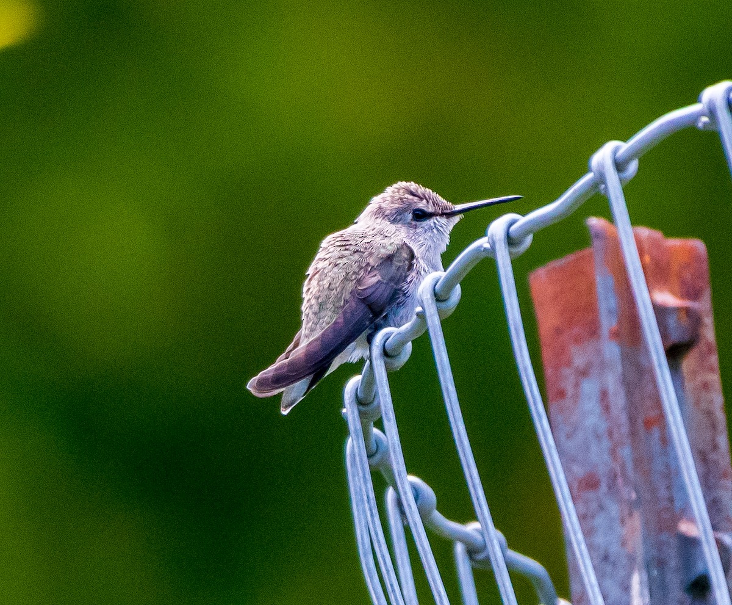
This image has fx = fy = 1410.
**Question:** Depth reading at the hummingbird @ [363, 285] (centimeters)?
**Answer:** Roughly 31.7cm.

**Question:** Please estimate how far the hummingbird @ [363, 285] lies from point [609, 383]. (in centimeters)
**Answer:** Just about 10.7cm.

**Question:** Nearer to camera: point [425, 209], or point [601, 422]?
**Answer:** Closer: point [601, 422]

**Question:** What's the depth of point [609, 383] in this frame (centimeters)?
**Answer:** The depth is 21.8cm.

**Question:** Estimate depth: point [609, 427]. (in centimeters)
**Answer:** Close to 21.6cm.

**Question:** How far is point [425, 209] away from point [609, 427] (centimeters)?
**Answer:** Roughly 15.1cm in a straight line.

